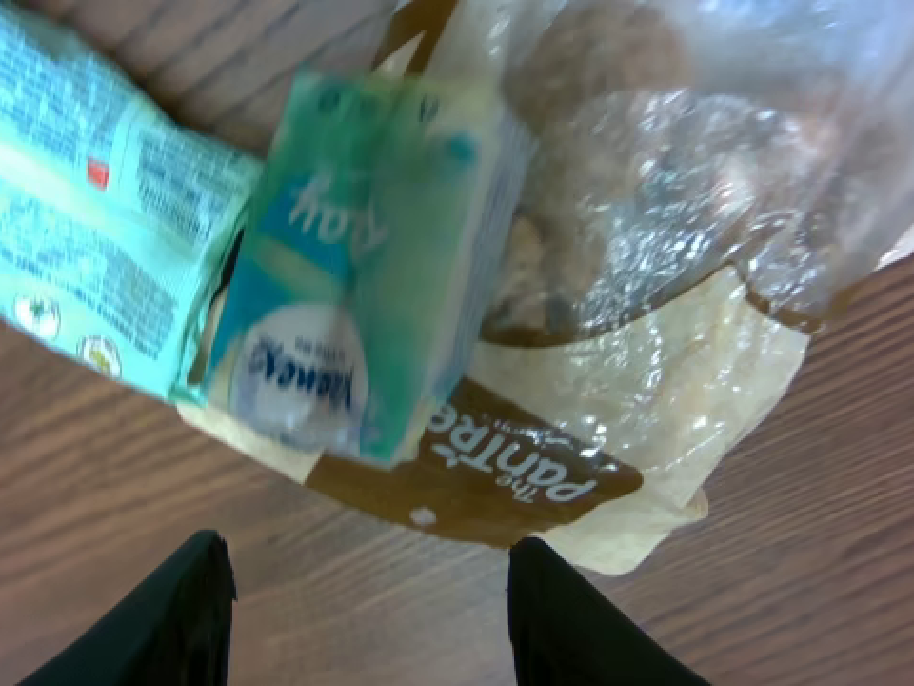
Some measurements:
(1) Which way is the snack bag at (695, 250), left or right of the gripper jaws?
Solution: My answer: right.
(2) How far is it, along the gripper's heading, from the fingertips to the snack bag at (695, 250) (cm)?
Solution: About 5.9 cm, forward only.
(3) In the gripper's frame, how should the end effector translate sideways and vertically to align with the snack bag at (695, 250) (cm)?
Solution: Move 6.8 cm to the right and 3.3 cm up.
